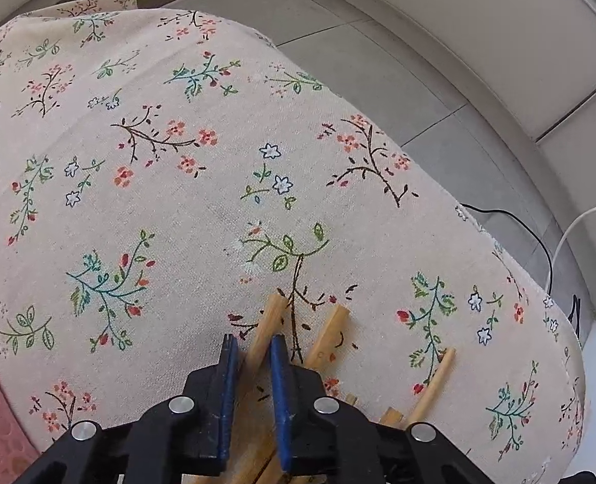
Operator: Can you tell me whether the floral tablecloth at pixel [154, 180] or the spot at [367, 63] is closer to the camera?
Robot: The floral tablecloth at pixel [154, 180].
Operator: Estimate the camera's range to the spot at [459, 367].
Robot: Around 13 cm.
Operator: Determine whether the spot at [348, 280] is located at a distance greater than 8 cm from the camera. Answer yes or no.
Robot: Yes.
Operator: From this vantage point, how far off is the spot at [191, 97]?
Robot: Around 15 cm.
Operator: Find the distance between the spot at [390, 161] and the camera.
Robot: Around 16 cm.
